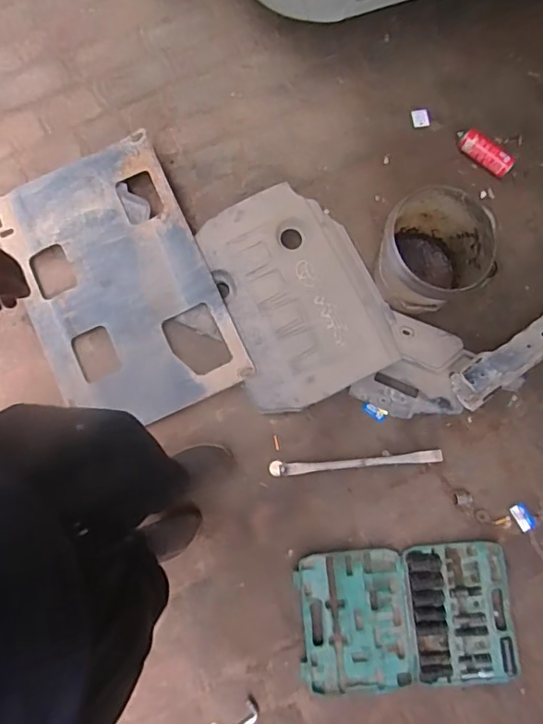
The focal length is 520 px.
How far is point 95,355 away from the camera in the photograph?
144.1 centimetres

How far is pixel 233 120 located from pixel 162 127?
22.5 centimetres

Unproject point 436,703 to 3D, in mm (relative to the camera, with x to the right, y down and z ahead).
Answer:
(370, 767, 1167)

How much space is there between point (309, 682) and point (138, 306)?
1028mm

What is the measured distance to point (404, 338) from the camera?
1.358 m

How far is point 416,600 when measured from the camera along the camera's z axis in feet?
3.959

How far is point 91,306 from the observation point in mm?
1415

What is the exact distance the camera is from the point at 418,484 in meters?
1.289

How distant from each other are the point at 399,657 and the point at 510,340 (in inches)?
31.19

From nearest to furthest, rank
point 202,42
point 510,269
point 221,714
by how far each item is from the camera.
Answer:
point 221,714
point 510,269
point 202,42

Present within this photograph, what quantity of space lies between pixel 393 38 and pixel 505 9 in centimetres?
32.2

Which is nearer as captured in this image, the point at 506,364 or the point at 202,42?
the point at 506,364

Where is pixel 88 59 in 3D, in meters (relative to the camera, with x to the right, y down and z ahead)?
(-0.587, -0.969, 1.663)

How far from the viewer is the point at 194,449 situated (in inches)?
53.34

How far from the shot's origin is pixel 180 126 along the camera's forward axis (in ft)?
5.182

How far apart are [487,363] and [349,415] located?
1.177 feet

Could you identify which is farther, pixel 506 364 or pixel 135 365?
pixel 135 365

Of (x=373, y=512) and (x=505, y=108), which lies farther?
(x=505, y=108)

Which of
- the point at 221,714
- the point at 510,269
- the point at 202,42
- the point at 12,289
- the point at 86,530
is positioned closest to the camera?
the point at 86,530

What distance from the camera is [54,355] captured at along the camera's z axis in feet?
4.733

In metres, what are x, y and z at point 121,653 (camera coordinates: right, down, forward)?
(-0.157, 0.305, 0.544)

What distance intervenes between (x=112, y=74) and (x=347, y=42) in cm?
73.9

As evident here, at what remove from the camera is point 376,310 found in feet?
4.332
